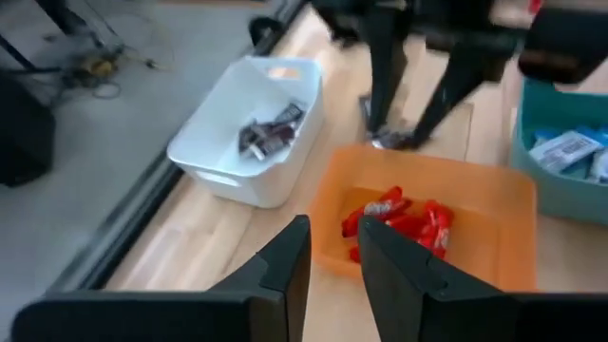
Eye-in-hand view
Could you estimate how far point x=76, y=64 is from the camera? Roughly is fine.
approx. 2.7 metres

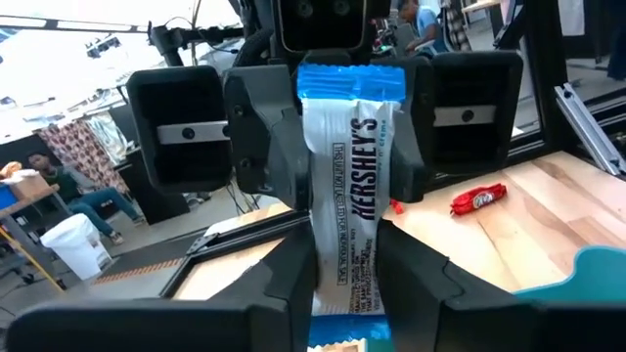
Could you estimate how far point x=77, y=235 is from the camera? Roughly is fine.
approx. 3.3 metres

